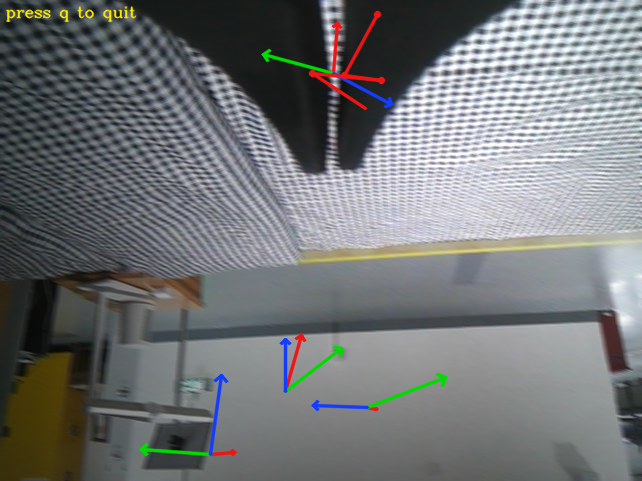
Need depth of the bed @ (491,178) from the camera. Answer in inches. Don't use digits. forty-four inches
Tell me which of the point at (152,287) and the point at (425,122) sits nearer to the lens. the point at (425,122)
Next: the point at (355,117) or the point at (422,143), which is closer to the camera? the point at (355,117)
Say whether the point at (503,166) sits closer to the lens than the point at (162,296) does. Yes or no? yes
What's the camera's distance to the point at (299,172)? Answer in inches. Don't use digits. forty-two inches
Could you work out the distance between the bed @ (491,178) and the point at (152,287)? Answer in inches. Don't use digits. forty-nine inches
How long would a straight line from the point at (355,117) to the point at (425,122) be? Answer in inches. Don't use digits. thirty-four inches
